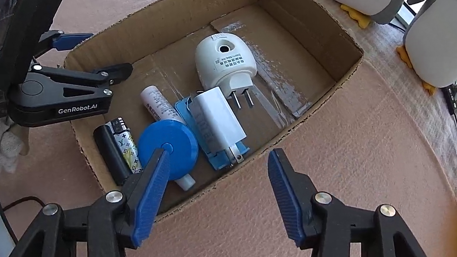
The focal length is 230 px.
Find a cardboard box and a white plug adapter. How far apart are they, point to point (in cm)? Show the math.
Cardboard box: pixel (304, 53), depth ≈ 26.1 cm
White plug adapter: pixel (226, 63), depth ≈ 18.9 cm
Gap across the image ≈ 10.1 cm
Depth gap = 26.1 − 18.9 = 7.2 cm
Distance = √(gap across the image² + depth gap²) = √(10.1² + 7.2²) = 12.4 cm
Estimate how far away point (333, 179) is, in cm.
20.1
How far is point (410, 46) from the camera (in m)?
0.258
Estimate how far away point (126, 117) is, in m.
0.218
